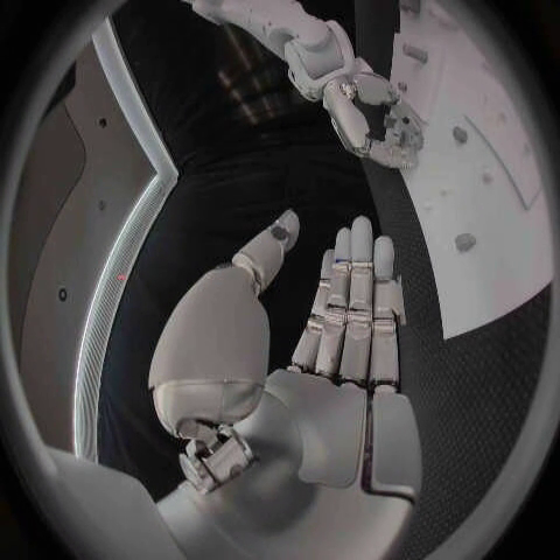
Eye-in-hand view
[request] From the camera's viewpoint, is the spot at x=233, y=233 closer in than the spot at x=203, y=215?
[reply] yes
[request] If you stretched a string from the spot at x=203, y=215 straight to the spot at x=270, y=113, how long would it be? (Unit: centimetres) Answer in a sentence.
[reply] It comes to 85.7 cm.
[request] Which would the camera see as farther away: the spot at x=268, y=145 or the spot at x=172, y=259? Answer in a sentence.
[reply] I'd go with the spot at x=268, y=145.
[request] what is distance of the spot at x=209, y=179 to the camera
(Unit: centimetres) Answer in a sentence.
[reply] The spot at x=209, y=179 sits about 126.6 cm away.
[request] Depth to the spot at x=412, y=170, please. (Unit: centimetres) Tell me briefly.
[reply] Maybe 20.3 cm.
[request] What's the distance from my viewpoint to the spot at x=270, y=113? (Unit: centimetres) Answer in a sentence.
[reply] It's about 103.1 cm away.
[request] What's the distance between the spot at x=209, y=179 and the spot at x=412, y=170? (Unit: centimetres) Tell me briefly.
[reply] Just about 151.7 cm.
